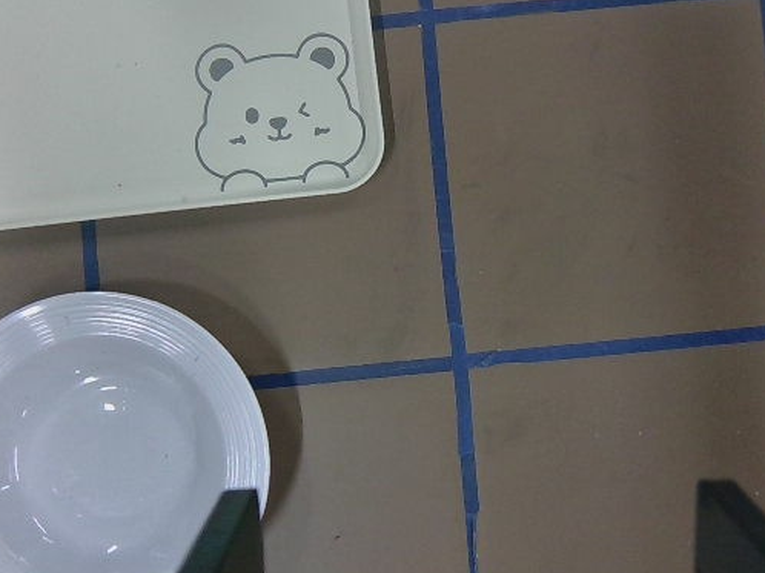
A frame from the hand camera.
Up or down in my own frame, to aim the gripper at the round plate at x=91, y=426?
In gripper coordinates, the vertical direction toward the round plate at x=91, y=426 is down.

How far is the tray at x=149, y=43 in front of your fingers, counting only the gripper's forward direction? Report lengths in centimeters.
Approximately 34.8 centimeters.

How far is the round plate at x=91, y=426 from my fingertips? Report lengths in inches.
Close to 15.8 inches.

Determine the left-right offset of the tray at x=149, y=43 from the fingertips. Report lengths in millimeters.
199 millimeters left to line up with the tray at x=149, y=43.

